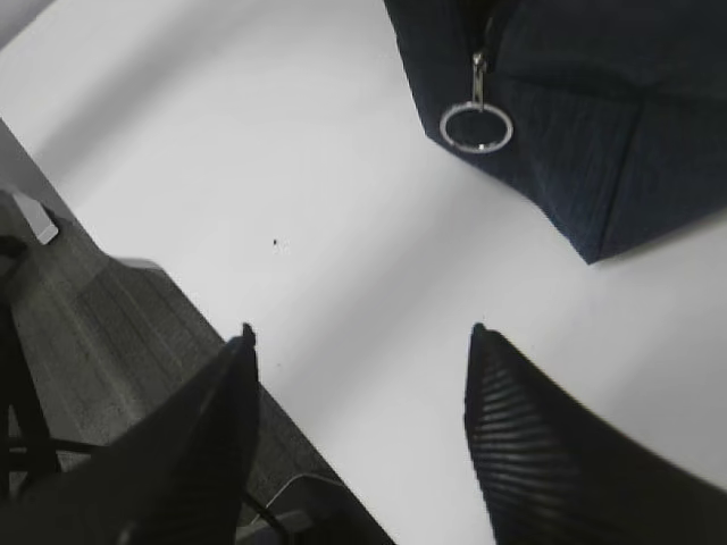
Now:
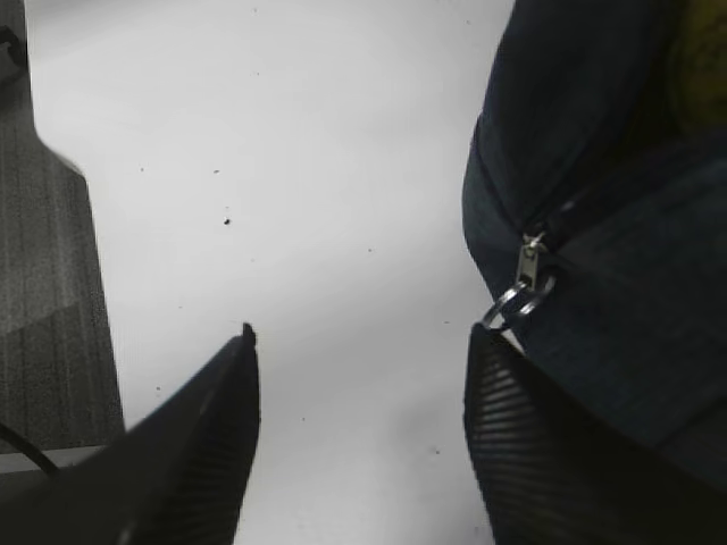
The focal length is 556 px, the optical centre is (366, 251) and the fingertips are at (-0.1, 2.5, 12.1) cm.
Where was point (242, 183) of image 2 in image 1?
[279, 212]
